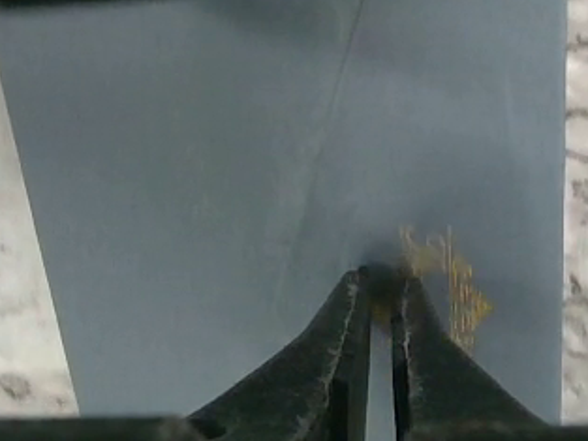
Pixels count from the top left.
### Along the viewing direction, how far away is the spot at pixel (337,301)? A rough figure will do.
13 centimeters, roughly.

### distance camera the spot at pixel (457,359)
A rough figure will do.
The depth is 10 centimeters.

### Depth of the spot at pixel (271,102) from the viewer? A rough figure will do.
15 centimeters, roughly.

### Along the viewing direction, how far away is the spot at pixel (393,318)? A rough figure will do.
Roughly 14 centimeters from the viewpoint.

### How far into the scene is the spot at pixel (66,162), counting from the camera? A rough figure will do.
I'd estimate 16 centimeters.

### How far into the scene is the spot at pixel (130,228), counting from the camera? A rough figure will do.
17 centimeters or so.

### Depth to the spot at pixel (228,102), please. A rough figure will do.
Maybe 15 centimeters.

